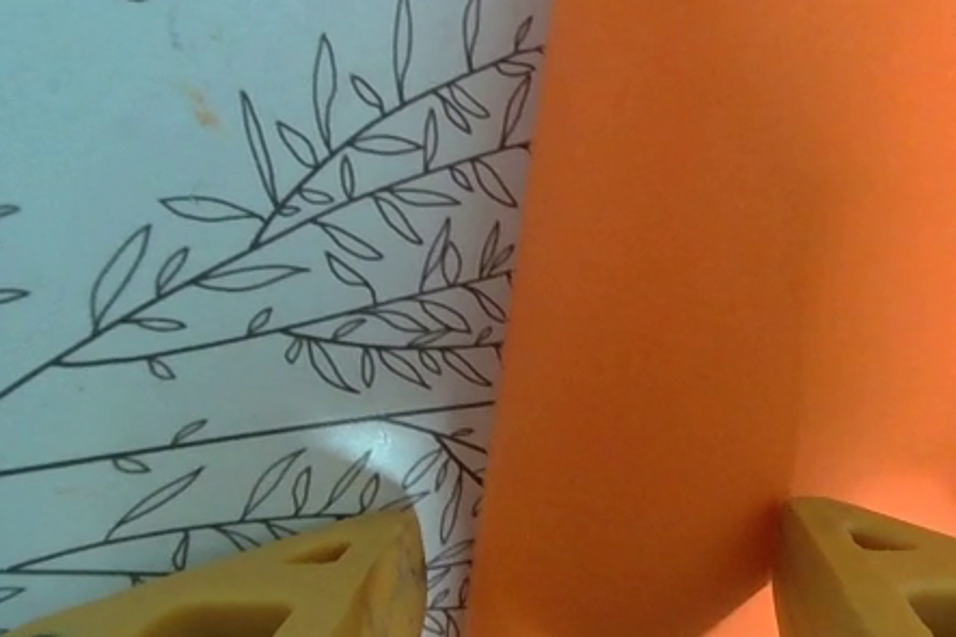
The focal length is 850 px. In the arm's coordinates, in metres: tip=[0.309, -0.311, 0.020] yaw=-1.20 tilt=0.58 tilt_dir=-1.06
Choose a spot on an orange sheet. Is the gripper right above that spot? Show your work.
Orange sheet: at (907, 141)
Spot straight below the gripper: (597, 543)
Gap right in the image: about 0.032 m
Gap up in the image: about 0.042 m
Image right, in the arm's axes = (cos(yaw), sin(yaw)) = (cos(-1.20), sin(-1.20)) = (0.362, -0.932)
Image up, in the arm's axes = (-sin(yaw), cos(yaw)) = (0.932, 0.362)
Move = gap right * image right + gap up * image up = 0.032 * (0.362, -0.932) + 0.042 * (0.932, 0.362) = (0.051, -0.015) m
Goal = tip + move = (0.309, -0.311) + (0.051, -0.015) = (0.360, -0.326) m
Distance to move = sqrt(0.051^2 + (-0.015)^2) = 0.053 m
Lined up (within 0.02 m)? 0.053 >= 0.02, so no
